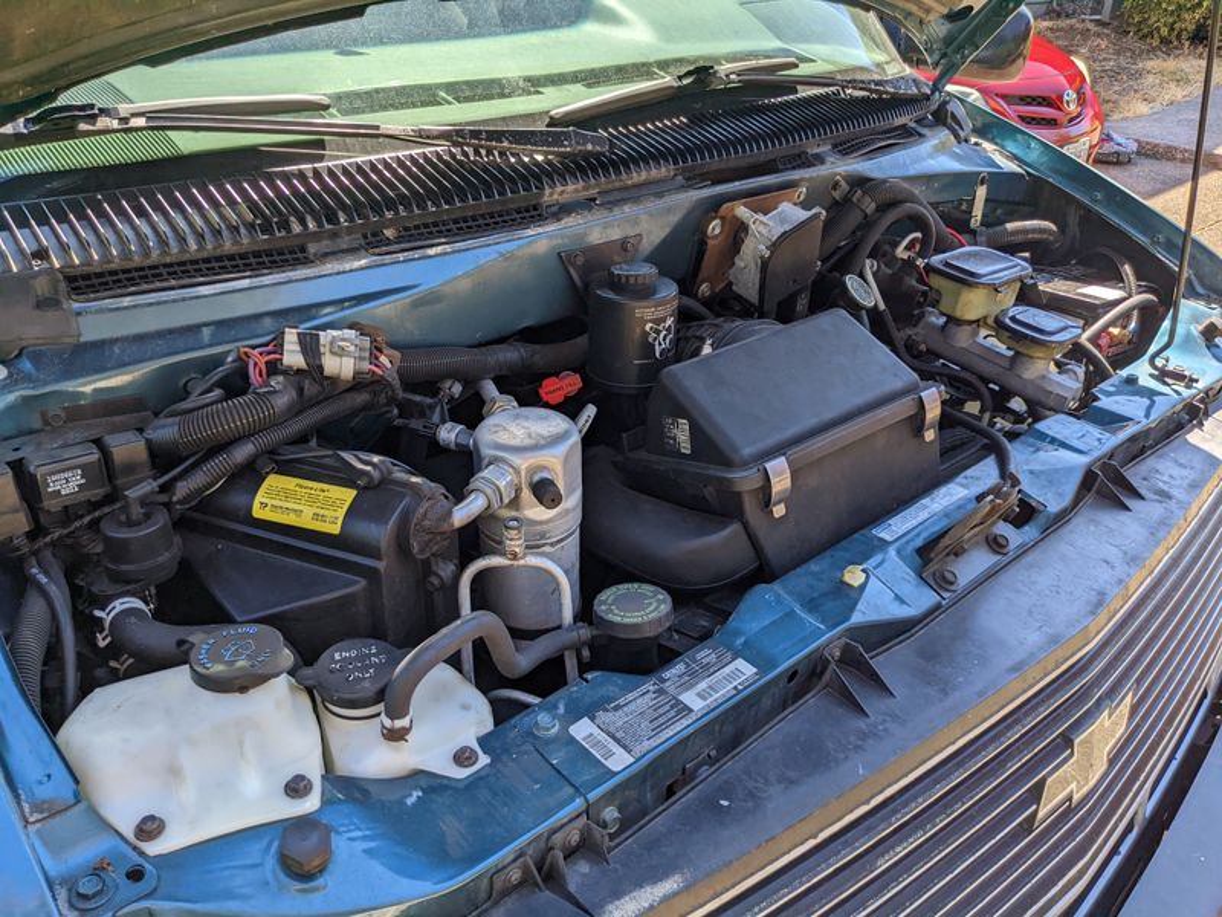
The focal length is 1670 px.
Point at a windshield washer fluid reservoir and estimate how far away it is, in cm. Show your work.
Location: (194, 757)
Endpoints: (66, 757), (320, 754)
Size in the image = sqrt((320 - 66)**2 + (757 - 754)**2) = 254 px
Actual size ~ 19.9 cm
Depth = focal length * actual size / size in the image = 1670 * 19.9 / 254 = 130.8 cm
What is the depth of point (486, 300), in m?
1.754
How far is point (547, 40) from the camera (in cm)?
194.4
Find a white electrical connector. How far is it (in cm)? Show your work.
Location: (327, 352)
Endpoints: (281, 346), (370, 358)
Size in the image = sqrt((370 - 281)**2 + (358 - 346)**2) = 90 px
Actual size ~ 8.3 cm
Depth = focal length * actual size / size in the image = 1670 * 8.3 / 90 = 154.0 cm
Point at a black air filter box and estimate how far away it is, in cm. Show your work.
Location: (792, 437)
Endpoints: (627, 456), (935, 425)
Size in the image = sqrt((935 - 627)**2 + (456 - 425)**2) = 310 px
Actual size ~ 31.2 cm
Depth = focal length * actual size / size in the image = 1670 * 31.2 / 310 = 168.1 cm
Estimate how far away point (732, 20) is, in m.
2.108
